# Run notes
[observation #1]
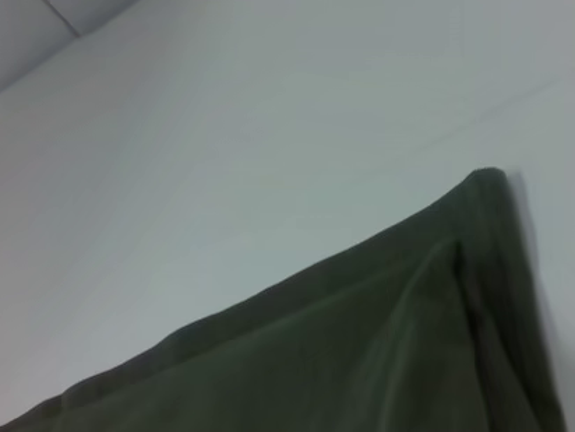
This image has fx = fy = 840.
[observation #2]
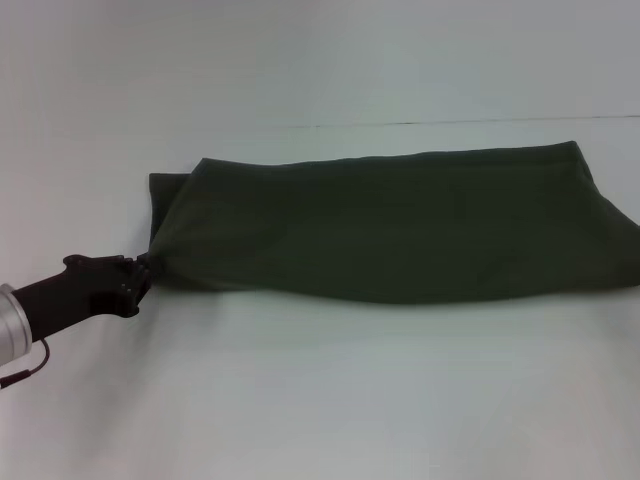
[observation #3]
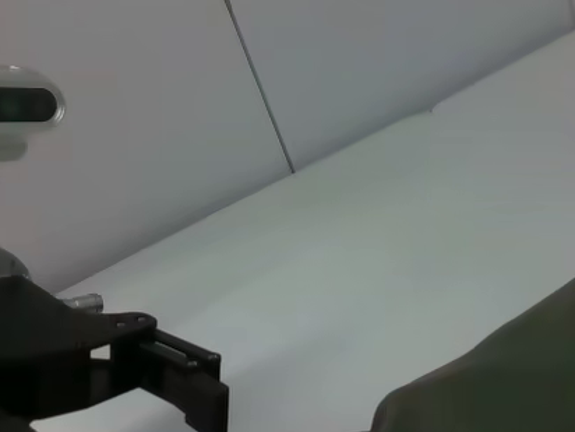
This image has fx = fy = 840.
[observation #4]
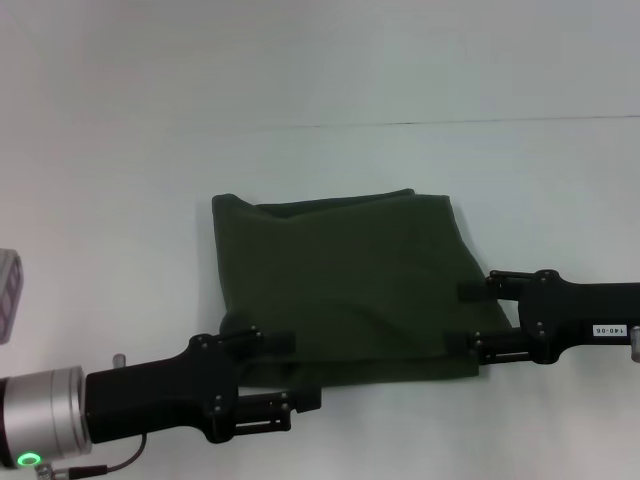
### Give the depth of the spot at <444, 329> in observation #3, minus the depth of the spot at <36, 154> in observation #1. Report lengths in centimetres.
-35.2 centimetres

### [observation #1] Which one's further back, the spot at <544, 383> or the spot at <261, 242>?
the spot at <261, 242>

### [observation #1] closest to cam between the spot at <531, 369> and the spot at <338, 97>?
the spot at <531, 369>

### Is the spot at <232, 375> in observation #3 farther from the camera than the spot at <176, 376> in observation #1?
yes

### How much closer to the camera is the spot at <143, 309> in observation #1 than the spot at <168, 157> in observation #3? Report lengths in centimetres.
37.1 centimetres

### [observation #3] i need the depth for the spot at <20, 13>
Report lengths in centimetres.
78.2 centimetres

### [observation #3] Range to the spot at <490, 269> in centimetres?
54.8 centimetres

